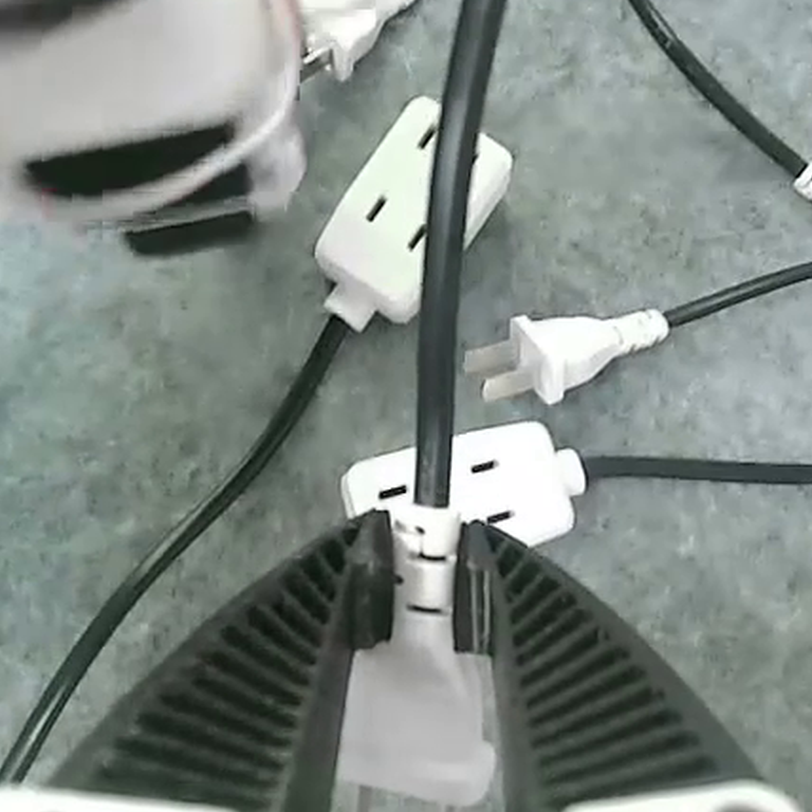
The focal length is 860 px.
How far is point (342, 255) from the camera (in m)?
0.201
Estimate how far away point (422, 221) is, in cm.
20.2
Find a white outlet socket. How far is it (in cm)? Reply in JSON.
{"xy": [486, 484], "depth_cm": 19.3}
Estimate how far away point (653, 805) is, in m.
0.076
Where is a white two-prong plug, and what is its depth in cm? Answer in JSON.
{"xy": [416, 680], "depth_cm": 13.1}
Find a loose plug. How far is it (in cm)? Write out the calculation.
Position in the image: (566, 351)
Opposite edges: (565, 317), (568, 389)
Size in pixels = √((568 - 565)² + (389 - 317)²) = 72 px
True size ≈ 1.9 cm
Depth = focal length · true size / size in pixels = 860 · 1.9 / 72 = 22.7 cm
